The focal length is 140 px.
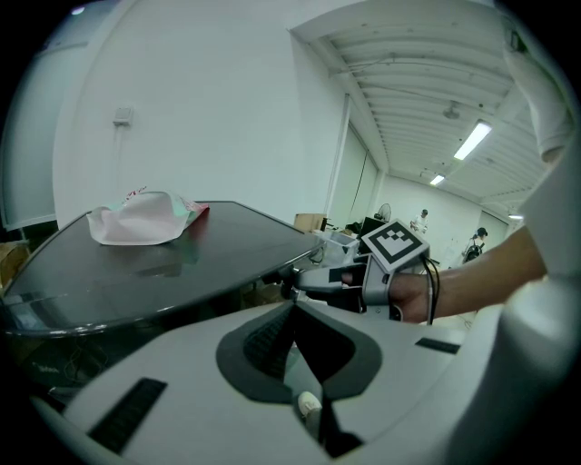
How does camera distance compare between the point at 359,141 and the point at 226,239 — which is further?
the point at 359,141

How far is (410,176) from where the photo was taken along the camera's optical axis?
11.742 feet

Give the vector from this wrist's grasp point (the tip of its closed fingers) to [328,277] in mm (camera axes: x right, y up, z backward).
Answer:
(42, -6, -64)

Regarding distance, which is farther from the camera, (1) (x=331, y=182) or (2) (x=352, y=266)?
(1) (x=331, y=182)

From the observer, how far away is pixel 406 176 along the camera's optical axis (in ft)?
12.053

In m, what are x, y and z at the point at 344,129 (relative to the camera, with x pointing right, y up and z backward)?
(0.704, 1.350, -1.457)

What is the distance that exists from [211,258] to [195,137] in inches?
30.22

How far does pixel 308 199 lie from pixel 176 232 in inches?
54.27

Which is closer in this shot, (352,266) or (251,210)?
(352,266)

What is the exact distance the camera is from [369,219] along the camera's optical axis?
2205 mm

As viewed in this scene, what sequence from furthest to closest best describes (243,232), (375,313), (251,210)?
1. (251,210)
2. (243,232)
3. (375,313)

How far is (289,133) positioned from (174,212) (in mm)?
1114

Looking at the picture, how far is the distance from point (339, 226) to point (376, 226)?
0.910 m

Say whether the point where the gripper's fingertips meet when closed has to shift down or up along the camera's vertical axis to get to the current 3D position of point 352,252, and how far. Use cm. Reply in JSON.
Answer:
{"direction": "down", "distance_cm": 17.6}

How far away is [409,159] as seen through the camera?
2775 millimetres

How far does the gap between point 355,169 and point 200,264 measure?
3.124 m

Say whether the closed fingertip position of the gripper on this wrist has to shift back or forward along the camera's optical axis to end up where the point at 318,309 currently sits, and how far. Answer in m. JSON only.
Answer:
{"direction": "back", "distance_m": 0.020}

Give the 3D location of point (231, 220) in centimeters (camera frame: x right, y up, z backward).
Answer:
(-14.9, 3.3, -33.2)

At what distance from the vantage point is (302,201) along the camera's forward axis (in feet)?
4.548

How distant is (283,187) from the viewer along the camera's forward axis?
3.715ft

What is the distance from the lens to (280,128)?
0.884 metres

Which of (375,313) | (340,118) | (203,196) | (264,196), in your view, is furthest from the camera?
(340,118)

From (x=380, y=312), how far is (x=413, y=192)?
5.544 meters

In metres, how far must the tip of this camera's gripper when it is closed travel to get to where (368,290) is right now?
0.083

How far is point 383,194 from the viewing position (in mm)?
4180

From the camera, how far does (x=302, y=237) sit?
0.296 meters

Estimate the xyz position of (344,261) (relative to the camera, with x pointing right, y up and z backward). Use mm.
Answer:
(556, -287, -1334)
